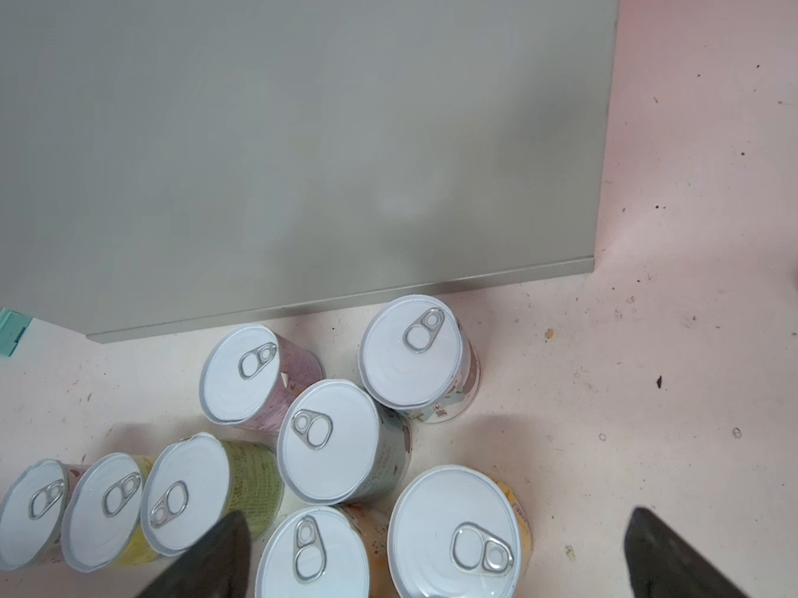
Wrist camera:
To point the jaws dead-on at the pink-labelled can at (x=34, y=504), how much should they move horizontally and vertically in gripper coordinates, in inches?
12.5 in left, then 7.6 in down
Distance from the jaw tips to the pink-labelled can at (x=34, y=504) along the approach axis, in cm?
16.1 cm
